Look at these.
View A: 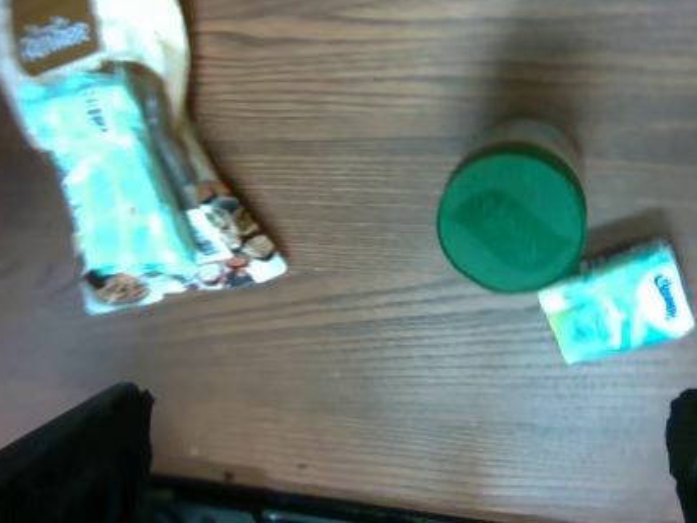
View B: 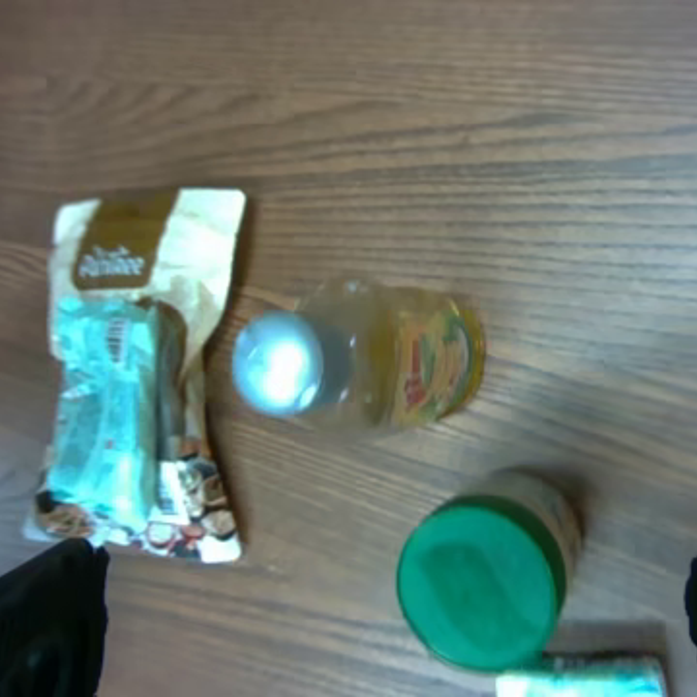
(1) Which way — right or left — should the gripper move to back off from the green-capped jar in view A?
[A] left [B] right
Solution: A
